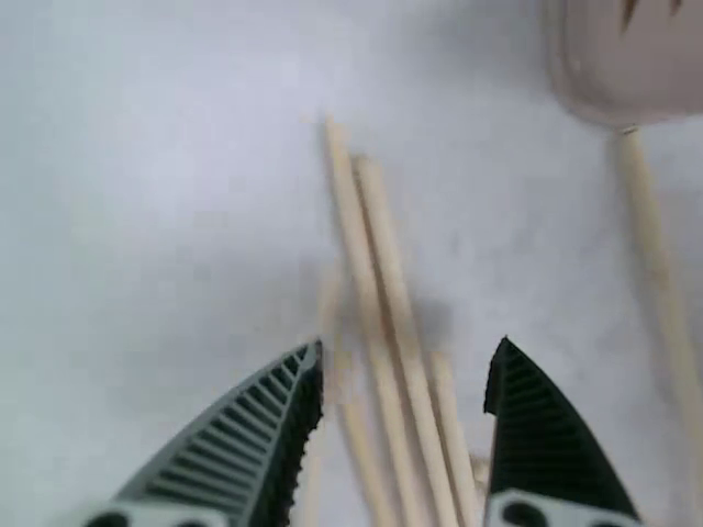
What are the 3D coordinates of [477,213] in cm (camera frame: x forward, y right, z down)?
(13.7, 3.4, -1.3)

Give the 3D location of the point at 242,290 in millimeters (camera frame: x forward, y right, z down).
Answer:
(147, -33, 9)

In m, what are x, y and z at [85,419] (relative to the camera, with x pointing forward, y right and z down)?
(0.162, -0.087, 0.051)

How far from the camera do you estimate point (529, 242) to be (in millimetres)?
139

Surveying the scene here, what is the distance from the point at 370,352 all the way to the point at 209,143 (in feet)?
0.250

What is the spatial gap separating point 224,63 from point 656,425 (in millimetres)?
164

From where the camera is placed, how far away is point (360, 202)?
0.141 meters

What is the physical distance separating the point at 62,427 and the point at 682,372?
195 mm

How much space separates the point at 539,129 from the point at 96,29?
12.0 centimetres

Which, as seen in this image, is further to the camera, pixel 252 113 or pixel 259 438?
pixel 252 113

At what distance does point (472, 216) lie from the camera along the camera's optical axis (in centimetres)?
13.8

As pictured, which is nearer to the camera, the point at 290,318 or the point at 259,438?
the point at 259,438

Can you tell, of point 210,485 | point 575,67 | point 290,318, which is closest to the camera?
point 210,485

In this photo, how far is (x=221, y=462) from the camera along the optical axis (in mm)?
89

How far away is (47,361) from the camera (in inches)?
6.17

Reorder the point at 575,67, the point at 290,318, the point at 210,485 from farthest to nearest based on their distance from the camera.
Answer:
1. the point at 290,318
2. the point at 575,67
3. the point at 210,485

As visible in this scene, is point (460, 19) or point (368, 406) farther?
point (368, 406)

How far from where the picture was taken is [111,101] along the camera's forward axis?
13.5 cm

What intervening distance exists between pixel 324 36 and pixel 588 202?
83mm

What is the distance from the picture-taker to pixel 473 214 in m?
0.138

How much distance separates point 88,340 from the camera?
0.506 feet

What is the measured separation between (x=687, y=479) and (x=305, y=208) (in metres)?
0.147

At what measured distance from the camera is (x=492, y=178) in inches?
5.31
